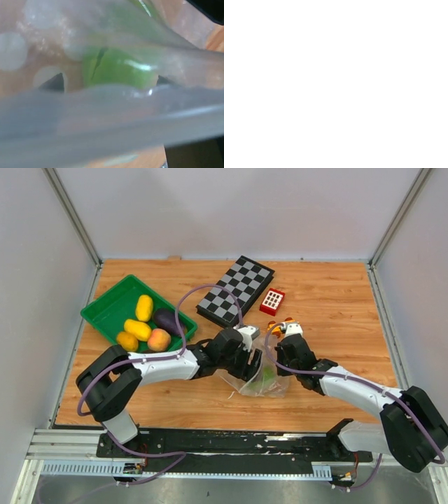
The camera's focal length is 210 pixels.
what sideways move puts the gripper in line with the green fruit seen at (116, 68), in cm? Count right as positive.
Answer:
0.6
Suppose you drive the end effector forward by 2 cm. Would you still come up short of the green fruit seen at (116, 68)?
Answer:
yes
